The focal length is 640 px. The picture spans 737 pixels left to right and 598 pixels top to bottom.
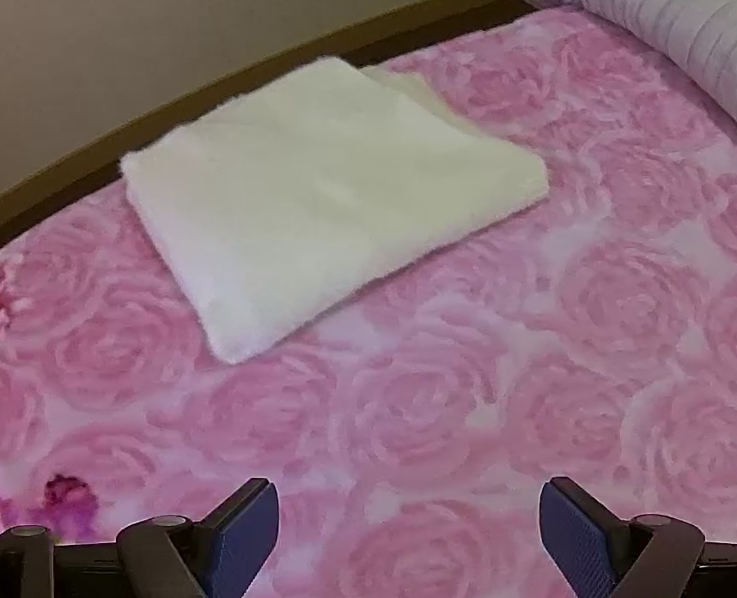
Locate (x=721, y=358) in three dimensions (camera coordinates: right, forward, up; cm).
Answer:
(27.9, 45.5, -4.4)

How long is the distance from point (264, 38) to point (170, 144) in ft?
3.481

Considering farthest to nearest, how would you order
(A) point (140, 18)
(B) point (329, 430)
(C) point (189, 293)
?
(A) point (140, 18), (C) point (189, 293), (B) point (329, 430)

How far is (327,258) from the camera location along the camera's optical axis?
52.4 centimetres

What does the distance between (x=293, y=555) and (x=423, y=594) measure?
0.089m

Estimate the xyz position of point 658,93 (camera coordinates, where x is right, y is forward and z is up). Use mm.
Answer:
(307, 618, 227)

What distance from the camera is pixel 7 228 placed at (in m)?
1.448

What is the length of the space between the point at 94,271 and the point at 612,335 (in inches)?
18.54

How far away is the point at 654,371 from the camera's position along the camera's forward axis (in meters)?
0.455

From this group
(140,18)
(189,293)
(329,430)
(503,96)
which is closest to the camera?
(329,430)

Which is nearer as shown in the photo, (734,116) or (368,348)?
(368,348)

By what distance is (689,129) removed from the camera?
1.941ft

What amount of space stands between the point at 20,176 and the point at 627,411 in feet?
4.886

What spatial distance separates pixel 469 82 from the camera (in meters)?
0.636

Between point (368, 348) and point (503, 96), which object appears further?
point (503, 96)

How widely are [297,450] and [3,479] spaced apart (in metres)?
0.272

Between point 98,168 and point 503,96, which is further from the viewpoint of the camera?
point 98,168

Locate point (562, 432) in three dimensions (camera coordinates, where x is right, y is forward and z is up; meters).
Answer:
(0.137, 0.435, -0.094)

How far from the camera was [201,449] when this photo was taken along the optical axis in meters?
0.457

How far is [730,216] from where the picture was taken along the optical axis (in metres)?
0.531

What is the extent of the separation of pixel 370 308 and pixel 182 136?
267 mm

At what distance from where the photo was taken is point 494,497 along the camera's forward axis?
16.24 inches

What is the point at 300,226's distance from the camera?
21.38 inches
